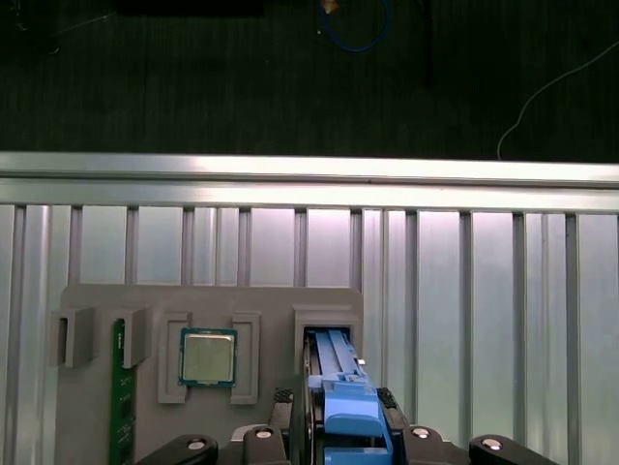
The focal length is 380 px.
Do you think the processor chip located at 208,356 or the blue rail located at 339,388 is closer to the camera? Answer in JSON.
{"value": "blue rail"}
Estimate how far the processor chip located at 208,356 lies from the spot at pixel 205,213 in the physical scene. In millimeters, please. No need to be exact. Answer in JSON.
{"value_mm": 97}
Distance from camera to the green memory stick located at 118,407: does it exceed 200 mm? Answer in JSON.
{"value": true}
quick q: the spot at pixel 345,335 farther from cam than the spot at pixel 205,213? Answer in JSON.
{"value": false}
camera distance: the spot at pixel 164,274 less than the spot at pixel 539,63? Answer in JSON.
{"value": true}
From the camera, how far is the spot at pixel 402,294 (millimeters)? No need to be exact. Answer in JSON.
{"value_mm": 275}
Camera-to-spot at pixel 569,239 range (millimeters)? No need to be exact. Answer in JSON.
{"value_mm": 282}
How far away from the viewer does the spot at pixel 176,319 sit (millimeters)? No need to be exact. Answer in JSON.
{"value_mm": 252}
